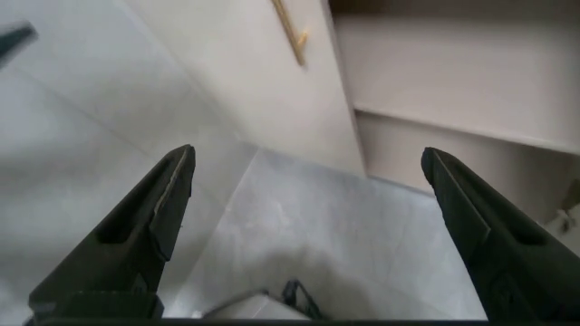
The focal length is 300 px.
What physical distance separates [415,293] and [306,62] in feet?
2.00

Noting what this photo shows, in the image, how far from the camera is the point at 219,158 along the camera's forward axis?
0.93 m

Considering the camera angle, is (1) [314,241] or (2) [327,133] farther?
(1) [314,241]

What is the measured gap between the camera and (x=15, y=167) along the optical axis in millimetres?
506

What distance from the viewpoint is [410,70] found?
0.52 metres

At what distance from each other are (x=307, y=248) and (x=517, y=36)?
0.67m

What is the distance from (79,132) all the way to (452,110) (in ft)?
2.20

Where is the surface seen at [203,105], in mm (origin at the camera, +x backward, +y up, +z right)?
(-808, 156, -232)

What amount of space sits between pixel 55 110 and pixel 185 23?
0.28 m

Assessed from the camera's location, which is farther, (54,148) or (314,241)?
(314,241)

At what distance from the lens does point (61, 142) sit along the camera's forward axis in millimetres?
550

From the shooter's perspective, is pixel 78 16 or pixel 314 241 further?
pixel 314 241

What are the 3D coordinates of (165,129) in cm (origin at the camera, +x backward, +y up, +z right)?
(-72.9, 8.3, -30.3)

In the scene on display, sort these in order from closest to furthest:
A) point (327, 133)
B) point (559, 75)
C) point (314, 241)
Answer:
point (559, 75), point (327, 133), point (314, 241)

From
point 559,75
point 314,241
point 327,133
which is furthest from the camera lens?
point 314,241

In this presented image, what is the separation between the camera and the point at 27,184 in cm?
52.7

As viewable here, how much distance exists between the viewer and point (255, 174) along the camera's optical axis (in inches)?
40.63

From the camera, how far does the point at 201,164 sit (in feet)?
2.85

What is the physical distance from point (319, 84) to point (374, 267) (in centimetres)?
53.1

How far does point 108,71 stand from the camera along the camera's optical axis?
0.57 metres

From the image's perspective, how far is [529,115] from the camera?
1.380 ft

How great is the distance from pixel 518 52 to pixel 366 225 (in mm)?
523

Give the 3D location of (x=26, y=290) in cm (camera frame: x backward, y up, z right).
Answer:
(-58.3, -25.1, -51.5)
